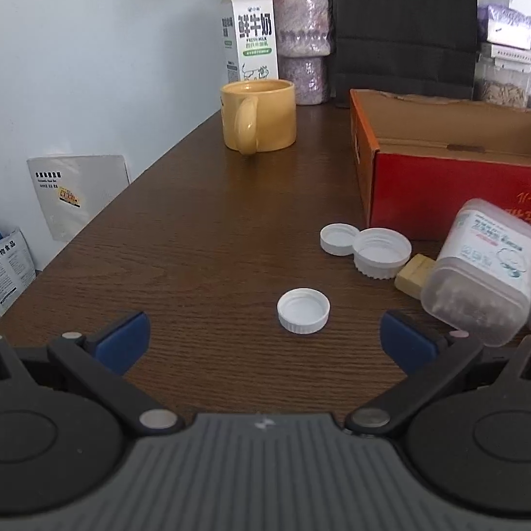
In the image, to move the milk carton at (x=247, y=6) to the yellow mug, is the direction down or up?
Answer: down
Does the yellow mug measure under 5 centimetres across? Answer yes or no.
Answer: no
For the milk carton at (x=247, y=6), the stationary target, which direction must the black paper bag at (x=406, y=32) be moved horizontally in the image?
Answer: left
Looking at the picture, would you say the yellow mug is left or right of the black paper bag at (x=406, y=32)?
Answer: left
